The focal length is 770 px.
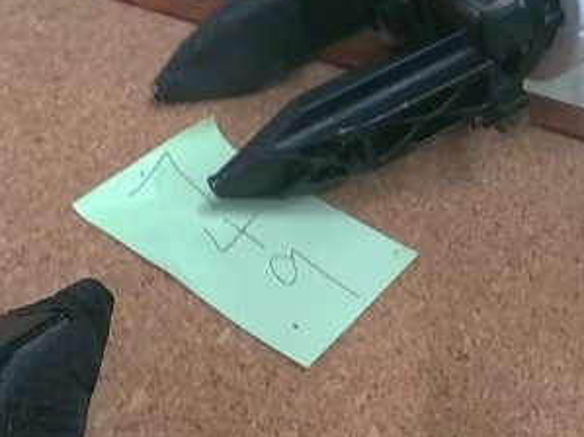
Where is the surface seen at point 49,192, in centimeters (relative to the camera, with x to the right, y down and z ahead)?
(-6.3, -0.7, 20.2)

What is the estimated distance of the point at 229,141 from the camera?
0.23 meters

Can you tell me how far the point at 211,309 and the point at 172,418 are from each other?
31 millimetres

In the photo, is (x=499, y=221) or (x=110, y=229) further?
(x=499, y=221)

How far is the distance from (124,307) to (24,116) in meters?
0.08

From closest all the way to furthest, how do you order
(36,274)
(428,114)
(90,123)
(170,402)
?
(170,402) < (36,274) < (428,114) < (90,123)

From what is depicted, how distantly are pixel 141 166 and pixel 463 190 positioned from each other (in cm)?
9.3

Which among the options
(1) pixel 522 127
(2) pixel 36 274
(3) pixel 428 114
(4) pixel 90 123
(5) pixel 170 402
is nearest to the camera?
(5) pixel 170 402

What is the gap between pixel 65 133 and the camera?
0.725 feet

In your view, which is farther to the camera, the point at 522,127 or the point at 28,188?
the point at 522,127

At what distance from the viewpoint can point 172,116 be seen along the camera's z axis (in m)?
0.23

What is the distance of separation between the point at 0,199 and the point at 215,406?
8.2 cm

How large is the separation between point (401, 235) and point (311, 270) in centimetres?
3.0

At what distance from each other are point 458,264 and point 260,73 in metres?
0.09

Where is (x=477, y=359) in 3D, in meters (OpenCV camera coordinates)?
(0.044, 0.034, 0.179)

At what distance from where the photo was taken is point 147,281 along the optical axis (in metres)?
0.18

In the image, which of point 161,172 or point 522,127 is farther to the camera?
point 522,127

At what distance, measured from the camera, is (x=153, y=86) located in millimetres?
240

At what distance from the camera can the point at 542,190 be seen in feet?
0.76

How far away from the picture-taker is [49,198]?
200 millimetres

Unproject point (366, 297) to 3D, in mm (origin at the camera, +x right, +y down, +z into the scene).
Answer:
(18, 20, 190)

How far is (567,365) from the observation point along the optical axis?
0.595 ft

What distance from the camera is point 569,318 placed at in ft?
0.63
